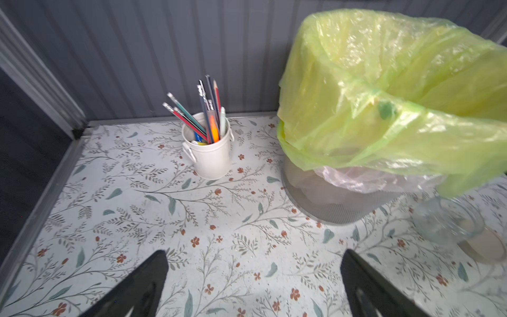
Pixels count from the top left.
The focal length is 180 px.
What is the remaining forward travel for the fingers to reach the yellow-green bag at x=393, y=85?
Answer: 27.6cm from the fingertips.
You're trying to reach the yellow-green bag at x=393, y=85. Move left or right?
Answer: That's right.
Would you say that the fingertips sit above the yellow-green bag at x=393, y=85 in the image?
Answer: No.
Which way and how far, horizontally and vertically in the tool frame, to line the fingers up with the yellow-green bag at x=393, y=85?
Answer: Go 25.1cm to the right and 5.4cm up.
